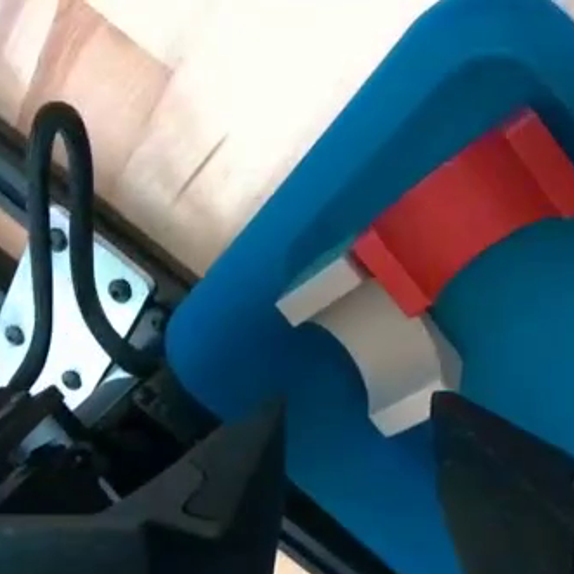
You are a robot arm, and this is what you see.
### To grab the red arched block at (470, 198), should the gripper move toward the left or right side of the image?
right

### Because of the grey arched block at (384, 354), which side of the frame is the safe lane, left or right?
left

